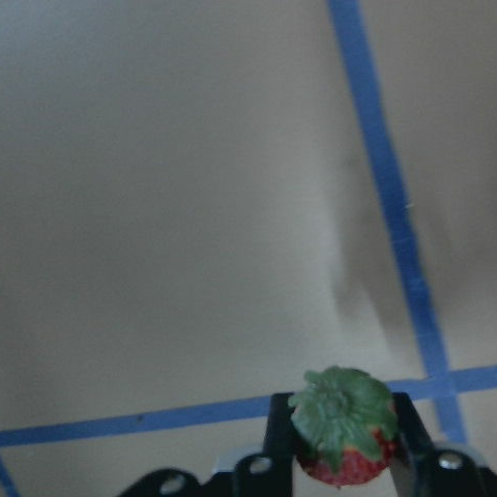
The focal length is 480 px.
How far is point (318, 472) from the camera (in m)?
0.13
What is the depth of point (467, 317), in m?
0.17
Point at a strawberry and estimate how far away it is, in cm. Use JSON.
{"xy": [345, 418], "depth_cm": 12.9}
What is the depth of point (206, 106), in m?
0.17
